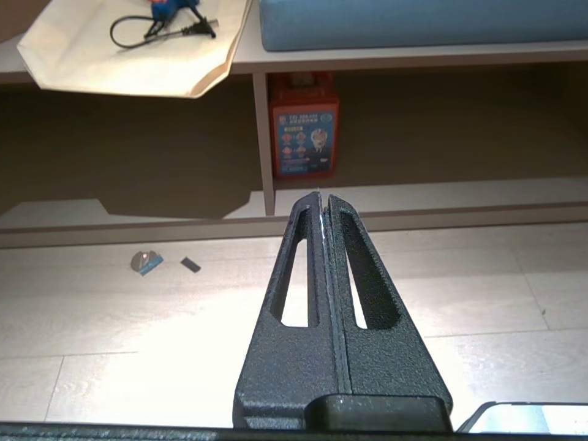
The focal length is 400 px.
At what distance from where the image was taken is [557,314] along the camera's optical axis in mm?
784

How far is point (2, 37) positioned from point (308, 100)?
507 millimetres

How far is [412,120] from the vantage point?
3.347 ft

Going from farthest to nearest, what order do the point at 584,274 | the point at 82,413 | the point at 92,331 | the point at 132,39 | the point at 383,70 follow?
1. the point at 383,70
2. the point at 584,274
3. the point at 92,331
4. the point at 82,413
5. the point at 132,39

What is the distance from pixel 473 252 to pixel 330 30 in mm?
571

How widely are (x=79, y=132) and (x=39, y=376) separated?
59.0cm

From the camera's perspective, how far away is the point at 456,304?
2.612 ft

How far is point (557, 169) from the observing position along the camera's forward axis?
915 millimetres

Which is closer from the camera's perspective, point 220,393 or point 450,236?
point 220,393

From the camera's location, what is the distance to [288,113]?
773mm

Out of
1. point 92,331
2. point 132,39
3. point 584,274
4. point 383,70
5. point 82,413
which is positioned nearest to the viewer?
point 132,39

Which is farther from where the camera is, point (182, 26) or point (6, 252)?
point (6, 252)

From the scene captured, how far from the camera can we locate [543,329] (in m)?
0.76

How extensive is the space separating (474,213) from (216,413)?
0.66 m

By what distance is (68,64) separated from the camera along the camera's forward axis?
55.6cm

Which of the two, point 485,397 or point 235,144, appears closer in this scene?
point 485,397

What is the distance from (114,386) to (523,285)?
0.82 meters

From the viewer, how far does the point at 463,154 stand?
948 mm

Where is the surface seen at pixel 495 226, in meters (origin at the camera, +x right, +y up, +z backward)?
(0.461, -0.013, -0.913)

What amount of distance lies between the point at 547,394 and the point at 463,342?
15.4cm

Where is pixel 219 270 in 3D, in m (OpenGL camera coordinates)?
(-0.158, -0.105, -0.847)

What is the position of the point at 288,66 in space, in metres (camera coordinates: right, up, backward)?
(-0.008, 0.224, -0.579)

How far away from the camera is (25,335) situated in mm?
759
